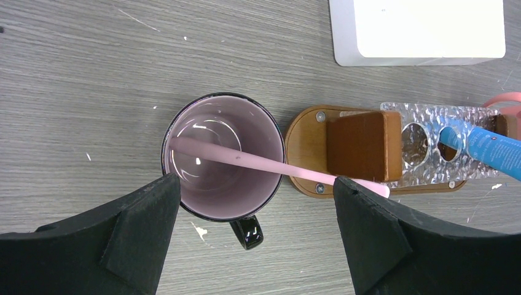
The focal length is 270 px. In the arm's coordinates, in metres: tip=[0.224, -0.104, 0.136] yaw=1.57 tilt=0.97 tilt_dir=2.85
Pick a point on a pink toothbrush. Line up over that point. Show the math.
Pink toothbrush: pixel (187, 145)
Where the gripper would land: (213, 172)
Gap right in the image ≈ -0.028 m
Gap up in the image ≈ 0.022 m
Image right, in the arm's axes = (cos(yaw), sin(yaw)) = (cos(1.57), sin(1.57)) = (0.001, 1.000)
Image up, in the arm's axes = (-sin(yaw), cos(yaw)) = (-1.000, 0.001)
Move = gap right * image right + gap up * image up = -0.028 * (0.001, 1.000) + 0.022 * (-1.000, 0.001) = (-0.022, -0.028) m
Goal = tip + move = (0.224, -0.104) + (-0.022, -0.028) = (0.202, -0.132) m
Distance to move = sqrt((-0.022)^2 + (-0.028)^2) = 0.036 m
Lined up to begin with (within 0.02 m)? 0.036 >= 0.02, so no
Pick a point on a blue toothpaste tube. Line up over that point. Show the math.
Blue toothpaste tube: pixel (493, 149)
Where the gripper would land: (213, 172)
Gap right in the image ≈ 0.256 m
Gap up in the image ≈ 0.022 m
Image right, in the arm's axes = (cos(yaw), sin(yaw)) = (cos(1.57), sin(1.57)) = (0.001, 1.000)
Image up, in the arm's axes = (-sin(yaw), cos(yaw)) = (-1.000, 0.001)
Move = gap right * image right + gap up * image up = 0.256 * (0.001, 1.000) + 0.022 * (-1.000, 0.001) = (-0.022, 0.256) m
Goal = tip + move = (0.224, -0.104) + (-0.022, 0.256) = (0.202, 0.152) m
Distance to move = sqrt((-0.022)^2 + 0.256^2) = 0.257 m
Lined up to begin with (within 0.02 m)? 0.257 >= 0.02, so no
